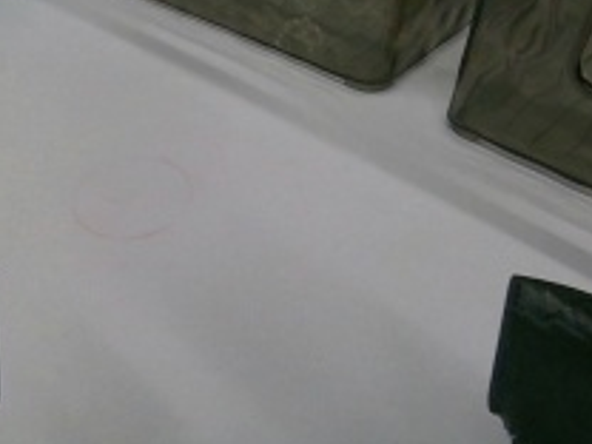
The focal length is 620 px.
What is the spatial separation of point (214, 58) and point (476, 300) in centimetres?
14.6

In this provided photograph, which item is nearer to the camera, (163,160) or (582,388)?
(582,388)

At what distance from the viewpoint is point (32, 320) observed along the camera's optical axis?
160 millimetres

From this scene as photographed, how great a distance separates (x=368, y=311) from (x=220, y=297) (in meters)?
0.039

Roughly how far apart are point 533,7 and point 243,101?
0.098 metres

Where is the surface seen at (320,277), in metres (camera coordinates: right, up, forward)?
(0.006, -0.016, 0.176)

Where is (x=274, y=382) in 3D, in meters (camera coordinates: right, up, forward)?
(-0.006, -0.039, 0.151)

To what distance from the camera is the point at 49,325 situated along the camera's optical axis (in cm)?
15.9

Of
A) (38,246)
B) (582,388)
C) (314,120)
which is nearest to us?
(582,388)

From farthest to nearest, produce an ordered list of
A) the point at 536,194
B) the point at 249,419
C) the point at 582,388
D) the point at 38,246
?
the point at 536,194, the point at 38,246, the point at 249,419, the point at 582,388

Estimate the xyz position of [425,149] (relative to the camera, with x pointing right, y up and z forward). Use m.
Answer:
(0.041, 0.024, 0.218)

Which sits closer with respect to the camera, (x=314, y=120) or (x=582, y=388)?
(x=582, y=388)

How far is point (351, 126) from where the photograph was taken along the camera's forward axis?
0.739ft

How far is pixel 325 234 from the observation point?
18.8cm

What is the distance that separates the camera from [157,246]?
0.596 feet

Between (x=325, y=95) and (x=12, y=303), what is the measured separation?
0.136 meters

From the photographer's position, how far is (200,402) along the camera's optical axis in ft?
0.479

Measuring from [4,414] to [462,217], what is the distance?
0.458ft

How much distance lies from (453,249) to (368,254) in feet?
0.079

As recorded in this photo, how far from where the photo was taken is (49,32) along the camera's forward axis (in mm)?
272

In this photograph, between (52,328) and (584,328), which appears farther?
(52,328)

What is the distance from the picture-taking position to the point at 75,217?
189mm

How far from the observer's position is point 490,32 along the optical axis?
20.0 cm
